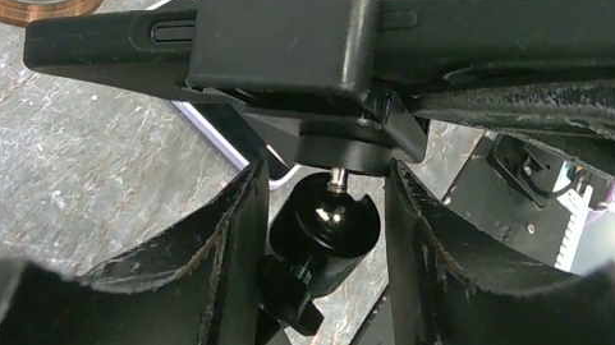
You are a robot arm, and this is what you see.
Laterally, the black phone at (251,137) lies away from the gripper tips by 2 inches to the left.
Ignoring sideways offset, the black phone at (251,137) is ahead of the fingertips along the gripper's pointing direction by 5 inches.
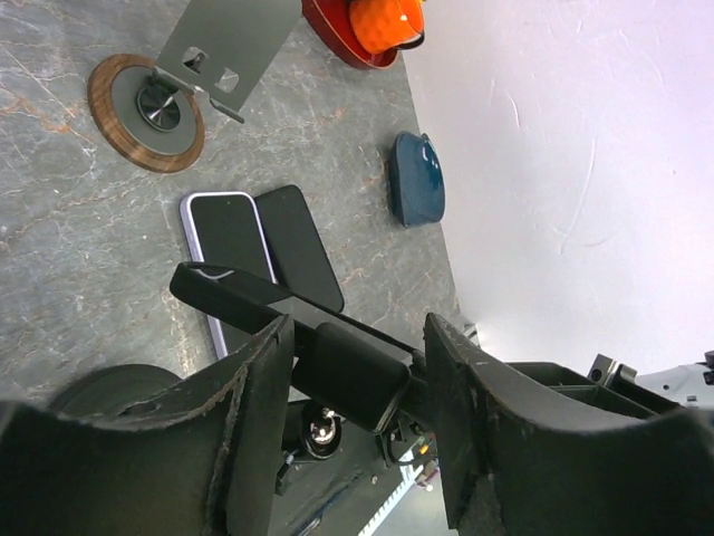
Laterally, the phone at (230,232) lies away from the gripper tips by 4 inches to the left.
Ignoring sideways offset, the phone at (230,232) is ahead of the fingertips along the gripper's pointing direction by 7 inches.
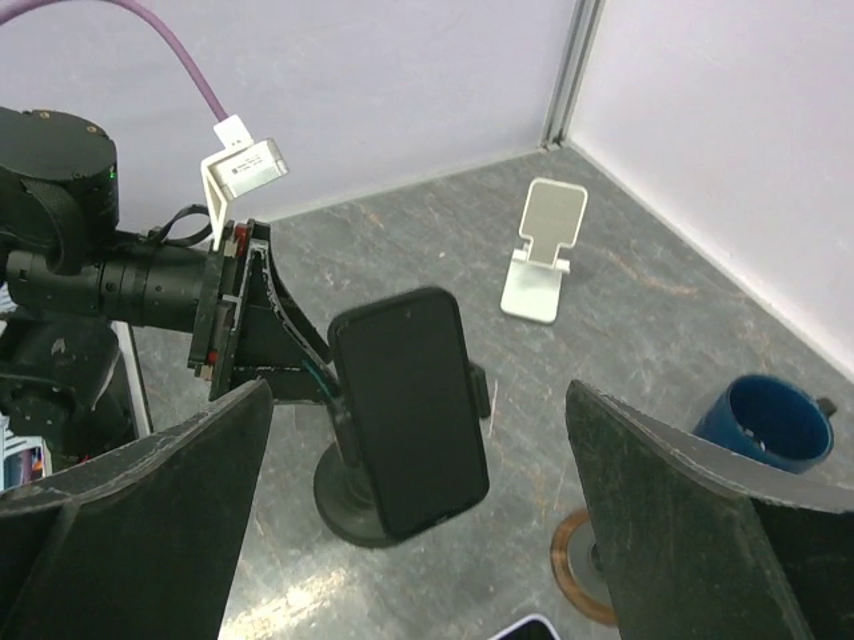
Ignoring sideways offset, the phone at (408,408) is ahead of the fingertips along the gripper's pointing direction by 3 inches.
